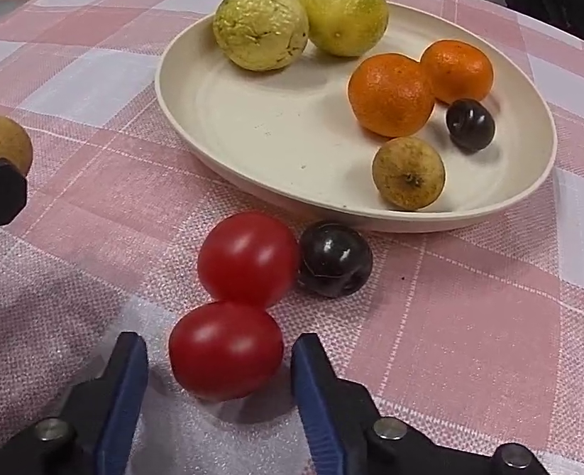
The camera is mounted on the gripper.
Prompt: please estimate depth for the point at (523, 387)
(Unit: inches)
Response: 5.0 in

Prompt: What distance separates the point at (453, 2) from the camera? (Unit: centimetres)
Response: 34.3 cm

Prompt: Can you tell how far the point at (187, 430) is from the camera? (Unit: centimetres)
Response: 11.4 cm

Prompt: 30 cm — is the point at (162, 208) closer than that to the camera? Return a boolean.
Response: true

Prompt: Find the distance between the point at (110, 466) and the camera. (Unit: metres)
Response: 0.070 m

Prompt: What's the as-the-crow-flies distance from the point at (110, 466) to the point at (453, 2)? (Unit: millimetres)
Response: 423 mm

